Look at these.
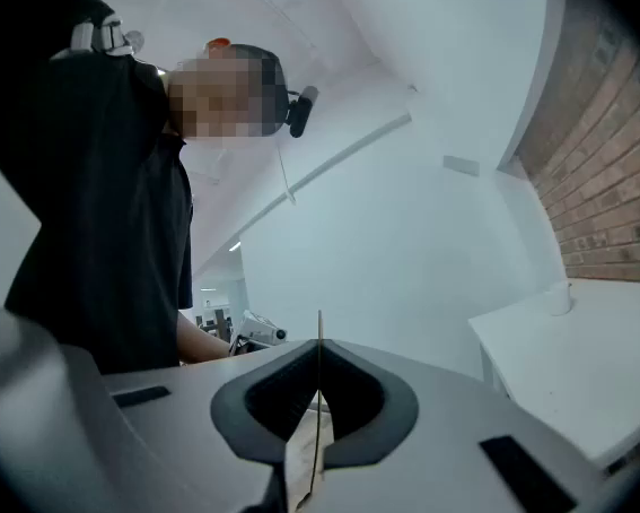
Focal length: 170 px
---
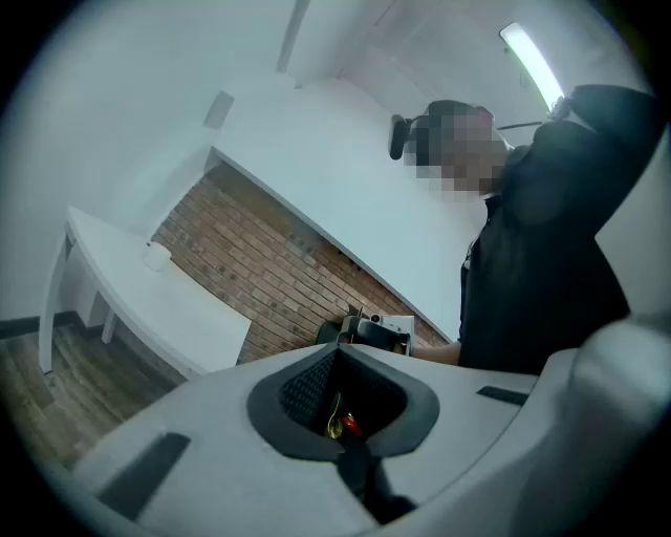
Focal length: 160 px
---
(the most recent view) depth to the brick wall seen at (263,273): 871 millimetres
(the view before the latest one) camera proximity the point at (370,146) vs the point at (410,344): The point at (410,344)
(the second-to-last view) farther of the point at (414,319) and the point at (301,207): The point at (301,207)
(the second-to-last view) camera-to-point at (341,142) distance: 1248 millimetres
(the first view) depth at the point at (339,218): 1285 millimetres
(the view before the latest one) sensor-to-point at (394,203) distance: 1057 millimetres
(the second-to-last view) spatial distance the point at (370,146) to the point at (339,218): 612 millimetres
